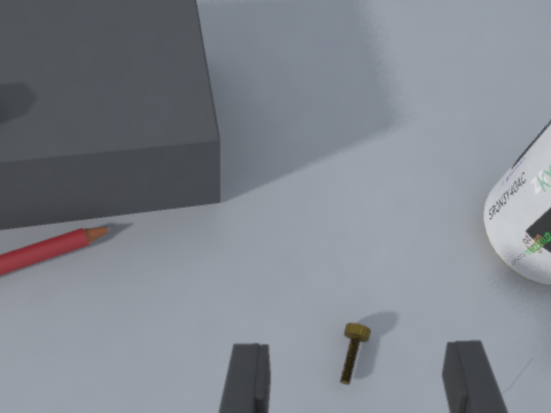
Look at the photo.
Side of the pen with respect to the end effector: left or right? Left
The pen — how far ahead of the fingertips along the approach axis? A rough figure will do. 7 centimetres
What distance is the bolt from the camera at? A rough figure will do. 22 centimetres
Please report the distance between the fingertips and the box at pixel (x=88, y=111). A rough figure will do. 12 centimetres
